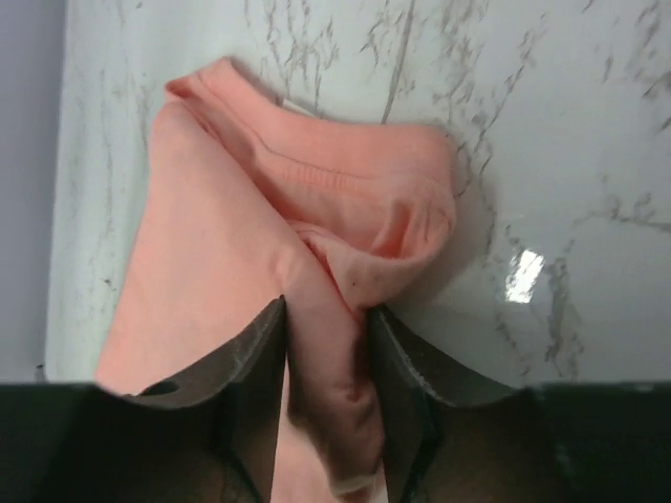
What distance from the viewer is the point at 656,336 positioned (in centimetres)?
9.3

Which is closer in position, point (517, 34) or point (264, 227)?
point (517, 34)

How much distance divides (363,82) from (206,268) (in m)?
0.110

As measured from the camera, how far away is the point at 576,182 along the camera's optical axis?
105mm

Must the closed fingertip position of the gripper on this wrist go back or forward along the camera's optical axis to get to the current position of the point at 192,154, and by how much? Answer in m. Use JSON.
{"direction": "forward", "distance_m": 0.052}

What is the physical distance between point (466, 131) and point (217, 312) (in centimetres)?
13.3

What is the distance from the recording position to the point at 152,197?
0.757 feet

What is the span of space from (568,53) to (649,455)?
4.25 inches

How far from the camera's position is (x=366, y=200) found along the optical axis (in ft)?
0.475

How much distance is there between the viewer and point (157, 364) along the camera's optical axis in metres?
0.234

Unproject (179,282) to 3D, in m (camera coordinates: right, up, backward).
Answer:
(-0.081, -0.016, -0.216)

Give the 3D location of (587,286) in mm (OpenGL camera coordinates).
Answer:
(64, -9, -103)

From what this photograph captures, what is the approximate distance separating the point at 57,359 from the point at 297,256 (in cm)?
56.9

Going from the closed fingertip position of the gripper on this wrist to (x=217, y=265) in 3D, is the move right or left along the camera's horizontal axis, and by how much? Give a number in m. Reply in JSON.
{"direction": "left", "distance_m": 0.052}

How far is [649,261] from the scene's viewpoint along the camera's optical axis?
9.4 cm

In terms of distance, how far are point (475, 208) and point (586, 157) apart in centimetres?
3.2

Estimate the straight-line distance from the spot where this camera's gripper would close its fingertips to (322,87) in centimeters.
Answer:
9.4

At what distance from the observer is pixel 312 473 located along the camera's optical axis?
0.152 m

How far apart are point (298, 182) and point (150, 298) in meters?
0.130

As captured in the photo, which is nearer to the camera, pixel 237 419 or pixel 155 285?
pixel 237 419

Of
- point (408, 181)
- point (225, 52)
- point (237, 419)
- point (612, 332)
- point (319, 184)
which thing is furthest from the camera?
point (225, 52)

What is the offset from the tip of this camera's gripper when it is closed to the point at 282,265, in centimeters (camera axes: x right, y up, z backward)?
(-1.7, 1.6, -0.2)

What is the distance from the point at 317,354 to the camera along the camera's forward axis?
0.132 metres

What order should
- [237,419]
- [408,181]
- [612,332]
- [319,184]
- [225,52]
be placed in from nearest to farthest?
[237,419], [612,332], [408,181], [319,184], [225,52]

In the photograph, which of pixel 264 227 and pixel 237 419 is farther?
pixel 264 227

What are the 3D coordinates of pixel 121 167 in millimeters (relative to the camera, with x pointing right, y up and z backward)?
(-189, 76, -363)

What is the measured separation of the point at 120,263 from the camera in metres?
0.365
